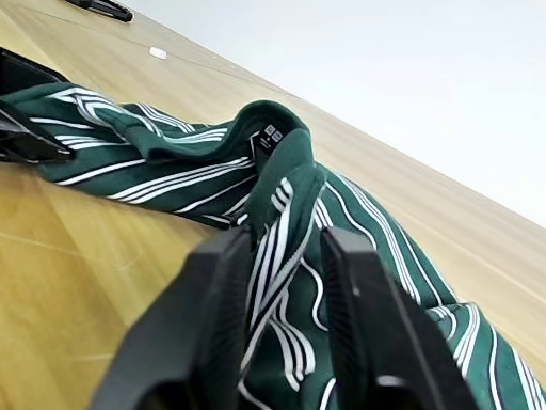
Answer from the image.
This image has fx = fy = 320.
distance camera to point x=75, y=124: 0.185 metres
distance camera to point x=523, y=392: 0.158 metres
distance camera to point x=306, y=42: 0.734 metres
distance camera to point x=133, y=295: 0.136 metres
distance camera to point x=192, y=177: 0.188 metres
